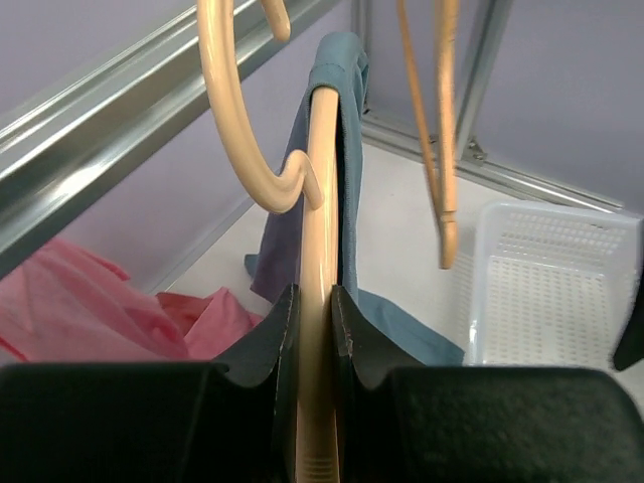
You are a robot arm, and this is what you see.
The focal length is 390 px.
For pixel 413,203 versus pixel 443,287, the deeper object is pixel 413,203.
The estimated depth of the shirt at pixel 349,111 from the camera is 0.187 m.
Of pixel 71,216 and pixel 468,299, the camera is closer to pixel 71,216.
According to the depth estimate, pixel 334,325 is 0.109 m from the camera.
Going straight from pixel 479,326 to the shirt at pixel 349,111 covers 0.401 m.
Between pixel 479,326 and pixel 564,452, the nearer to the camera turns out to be pixel 564,452.
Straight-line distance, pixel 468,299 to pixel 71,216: 0.596 m.
